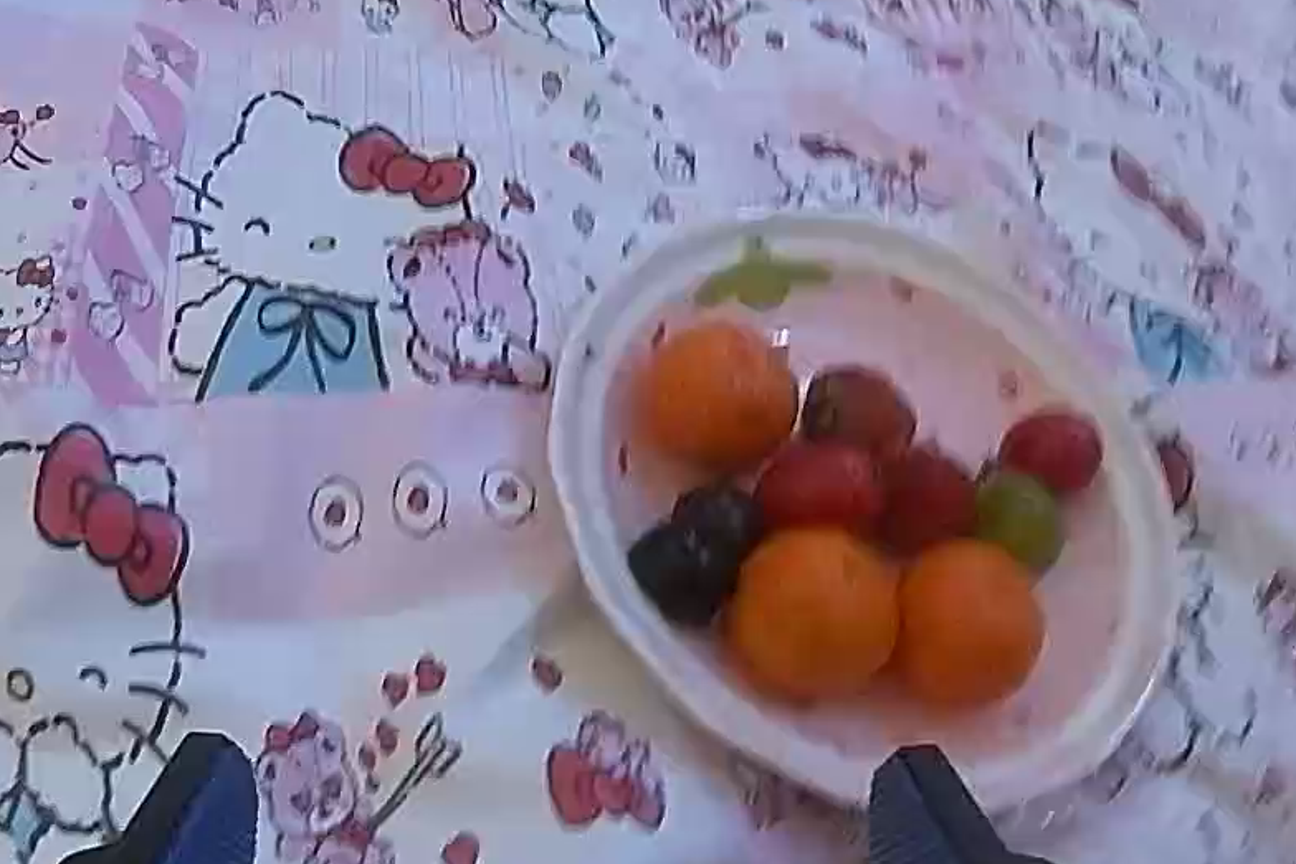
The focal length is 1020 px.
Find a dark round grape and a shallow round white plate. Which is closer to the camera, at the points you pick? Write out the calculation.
Dark round grape: pixel (676, 567), depth ≈ 25.3 cm
Shallow round white plate: pixel (842, 291), depth ≈ 32.7 cm
Compare the depths: 25.3 < 32.7
Closer: dark round grape
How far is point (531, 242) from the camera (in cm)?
31.1
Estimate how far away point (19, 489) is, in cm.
22.6
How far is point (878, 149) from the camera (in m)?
0.381
